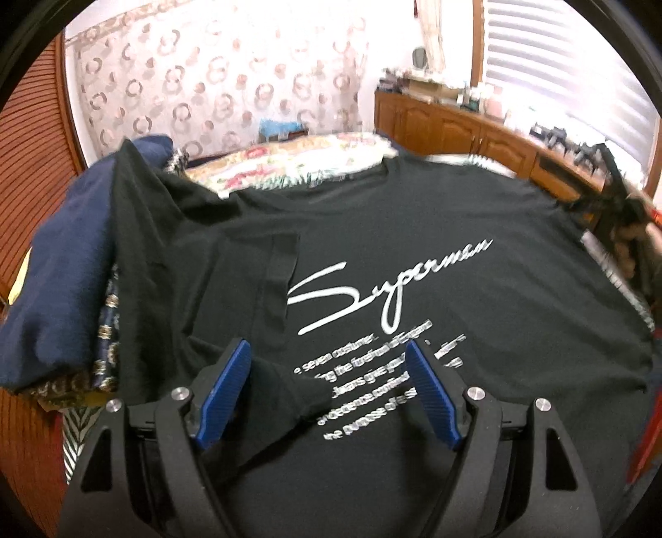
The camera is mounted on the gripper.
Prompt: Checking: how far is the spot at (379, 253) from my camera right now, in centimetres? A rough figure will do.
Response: Approximately 20 centimetres.

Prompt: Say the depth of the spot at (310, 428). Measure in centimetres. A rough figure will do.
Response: It's about 11 centimetres away.

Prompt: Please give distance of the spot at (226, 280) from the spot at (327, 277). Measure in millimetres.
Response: It comes to 75 millimetres.

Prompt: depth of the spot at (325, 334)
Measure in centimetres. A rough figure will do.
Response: The spot at (325, 334) sits about 15 centimetres away.

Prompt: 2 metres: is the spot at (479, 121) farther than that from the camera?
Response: No.

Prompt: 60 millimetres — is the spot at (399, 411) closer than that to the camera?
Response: No.

